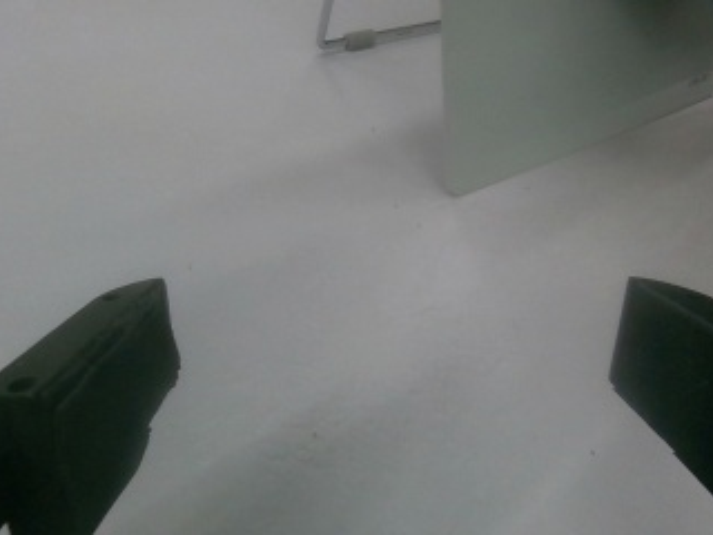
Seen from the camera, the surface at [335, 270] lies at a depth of 7 inches.
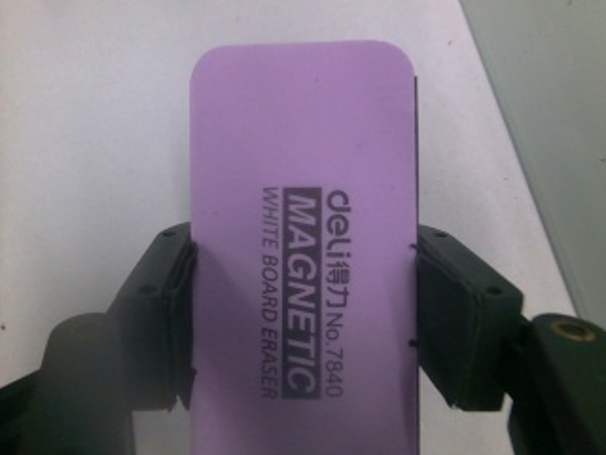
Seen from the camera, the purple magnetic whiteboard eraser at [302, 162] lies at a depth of 3 inches.
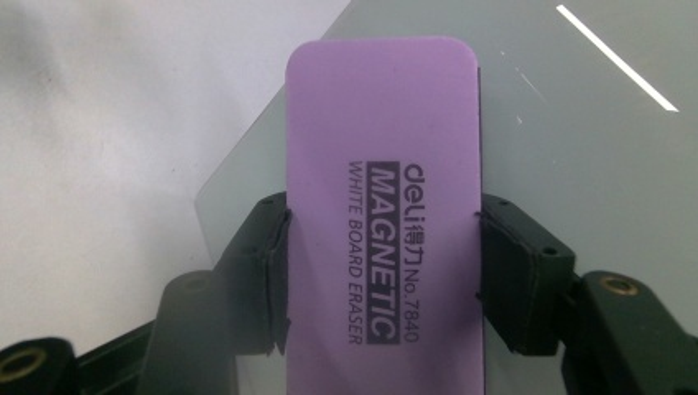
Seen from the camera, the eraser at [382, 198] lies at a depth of 3 inches.
